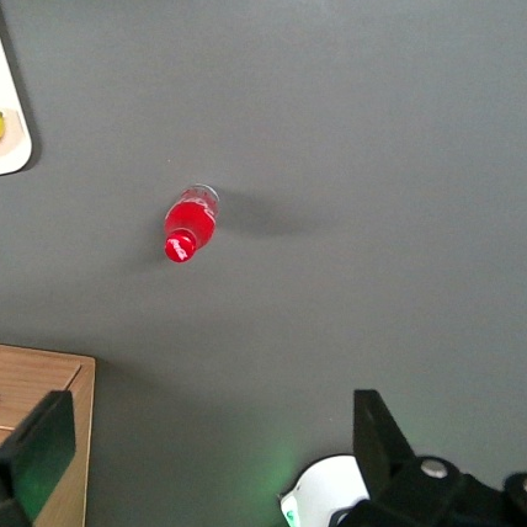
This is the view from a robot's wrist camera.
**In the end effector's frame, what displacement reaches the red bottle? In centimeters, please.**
3.9 to the left, 2.6 up, 31.7 forward

